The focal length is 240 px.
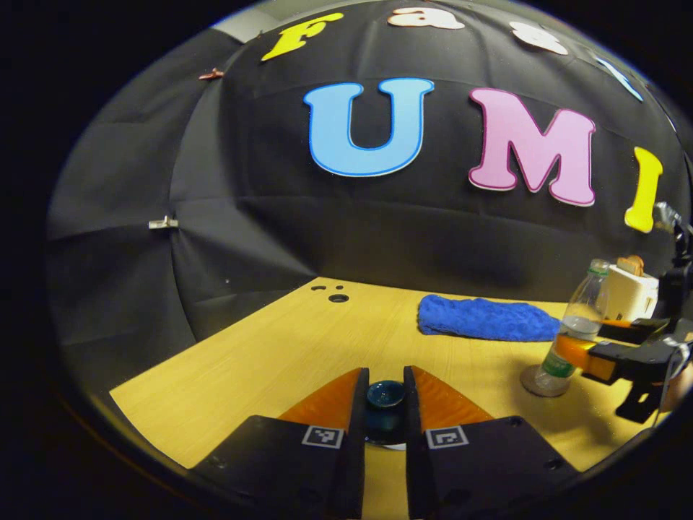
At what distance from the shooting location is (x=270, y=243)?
722mm

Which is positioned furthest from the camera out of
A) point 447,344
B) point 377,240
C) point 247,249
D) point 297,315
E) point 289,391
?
point 247,249

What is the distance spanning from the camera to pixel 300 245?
0.699 meters

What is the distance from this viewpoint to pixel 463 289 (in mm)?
569

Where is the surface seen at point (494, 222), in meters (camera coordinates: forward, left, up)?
(0.464, -0.355, 0.106)

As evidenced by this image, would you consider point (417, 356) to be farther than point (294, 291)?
No

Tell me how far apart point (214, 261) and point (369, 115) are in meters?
0.671

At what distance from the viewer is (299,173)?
590 mm

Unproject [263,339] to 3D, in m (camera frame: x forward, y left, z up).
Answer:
(0.406, 0.167, -0.174)

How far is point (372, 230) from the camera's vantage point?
1.946ft

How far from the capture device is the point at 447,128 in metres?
0.414

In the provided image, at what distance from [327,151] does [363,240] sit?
0.288m

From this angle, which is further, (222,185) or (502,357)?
(222,185)

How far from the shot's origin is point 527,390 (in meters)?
0.207

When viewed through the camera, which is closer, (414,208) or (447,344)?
(447,344)

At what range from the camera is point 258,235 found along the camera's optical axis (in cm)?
71.6

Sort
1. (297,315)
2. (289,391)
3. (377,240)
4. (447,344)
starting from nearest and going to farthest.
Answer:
1. (289,391)
2. (447,344)
3. (297,315)
4. (377,240)

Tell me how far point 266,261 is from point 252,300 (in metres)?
0.172

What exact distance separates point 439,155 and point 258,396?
633 millimetres

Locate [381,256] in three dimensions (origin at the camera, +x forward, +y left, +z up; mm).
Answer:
(618, -95, 12)

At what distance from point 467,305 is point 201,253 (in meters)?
0.796

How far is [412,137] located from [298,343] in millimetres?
561

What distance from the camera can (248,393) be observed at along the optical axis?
10.13 inches
